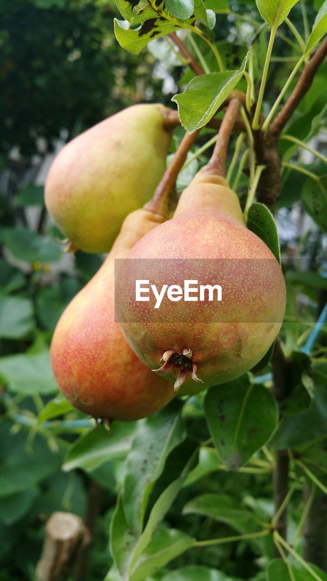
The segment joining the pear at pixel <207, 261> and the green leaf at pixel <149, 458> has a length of fourteen centimetres.
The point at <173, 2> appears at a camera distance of thirty centimetres.
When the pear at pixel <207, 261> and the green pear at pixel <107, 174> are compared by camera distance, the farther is the green pear.
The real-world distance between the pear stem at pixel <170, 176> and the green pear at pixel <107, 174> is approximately three centimetres.
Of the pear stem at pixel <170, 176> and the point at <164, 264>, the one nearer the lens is the point at <164, 264>.
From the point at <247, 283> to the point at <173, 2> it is eleven centimetres.
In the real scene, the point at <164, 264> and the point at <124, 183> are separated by ten centimetres, point to point.
